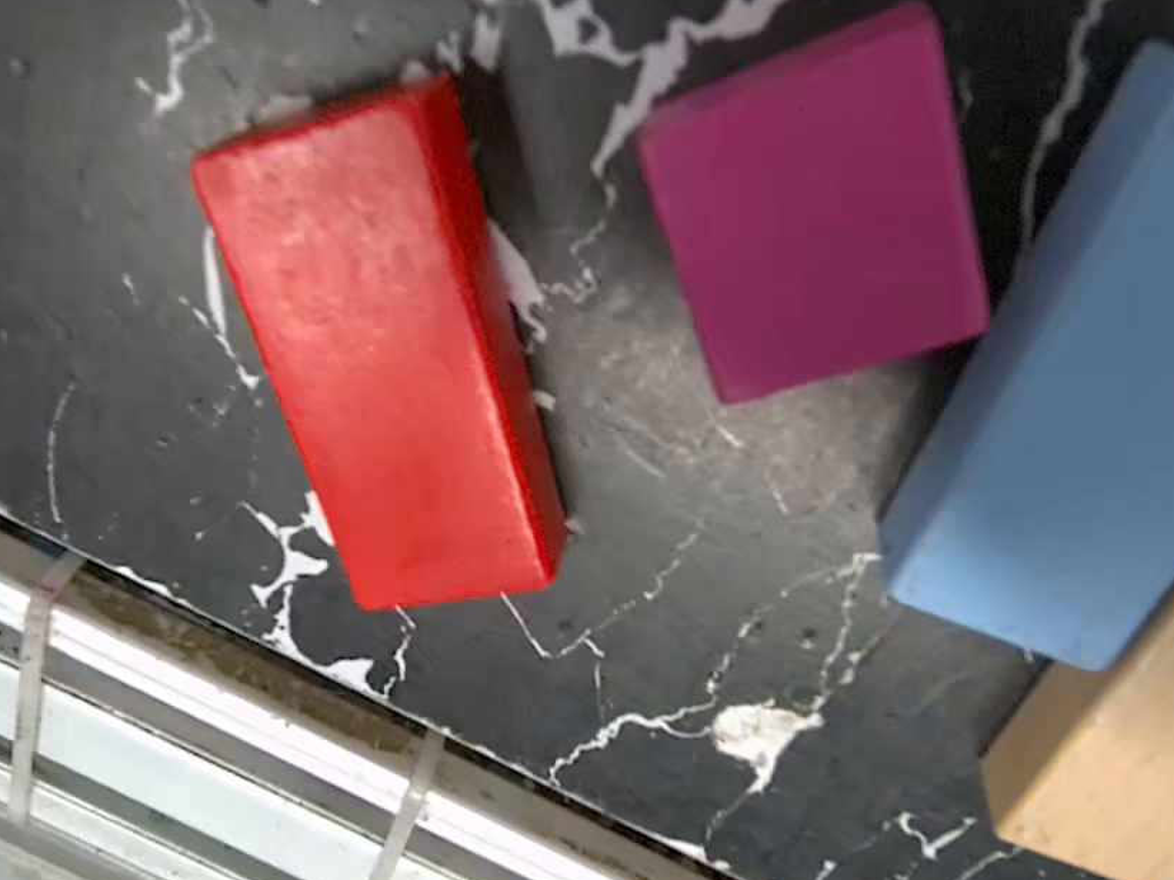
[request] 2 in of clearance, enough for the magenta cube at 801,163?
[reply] Yes
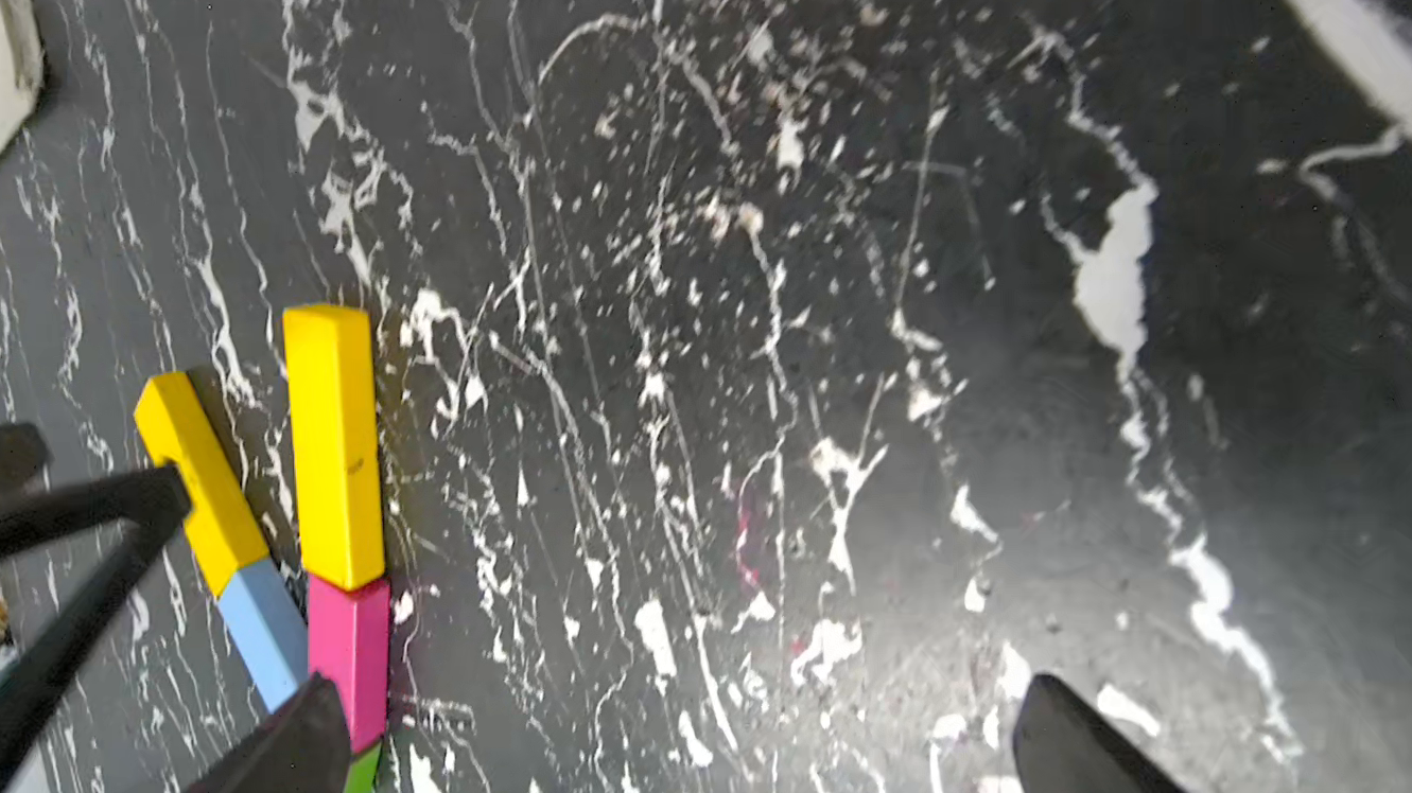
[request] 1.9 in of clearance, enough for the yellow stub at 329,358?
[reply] Yes
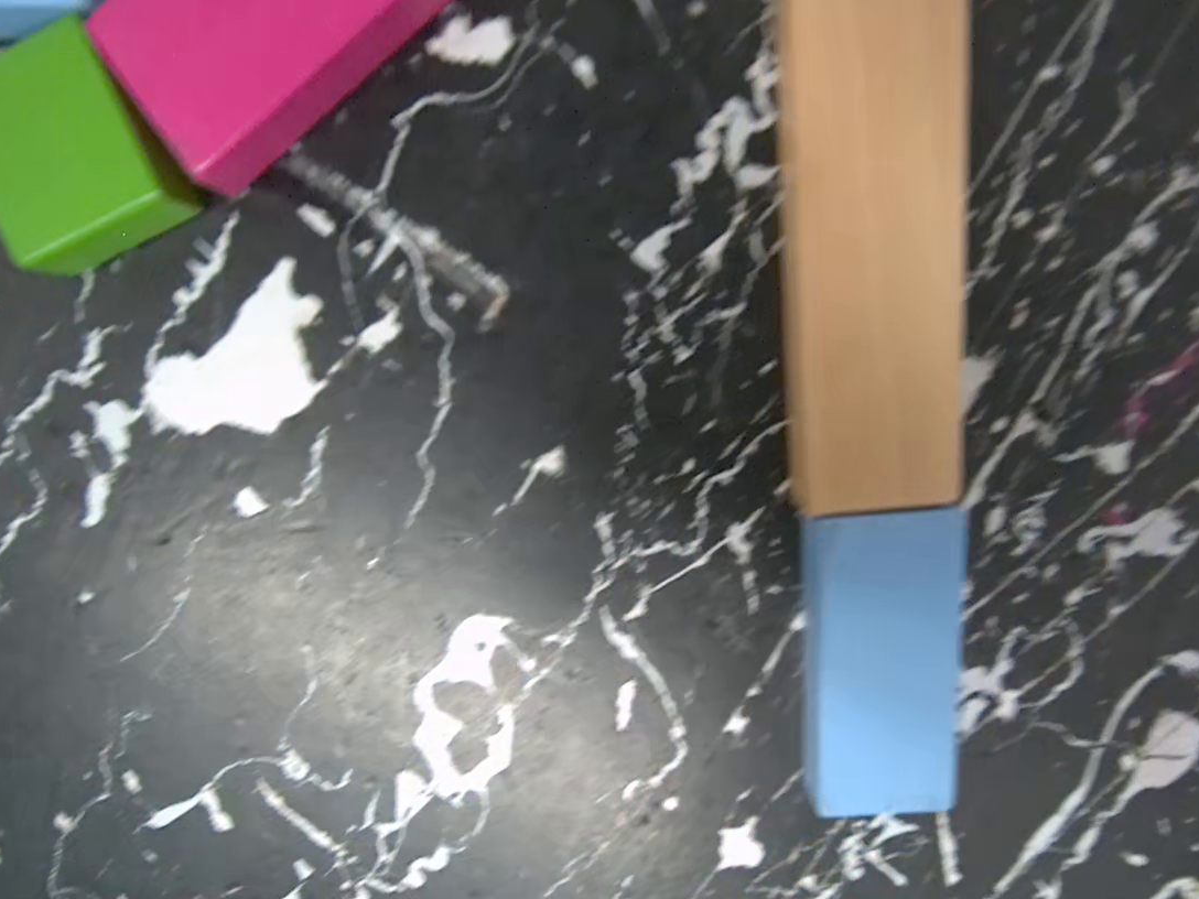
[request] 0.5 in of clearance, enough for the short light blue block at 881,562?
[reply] No
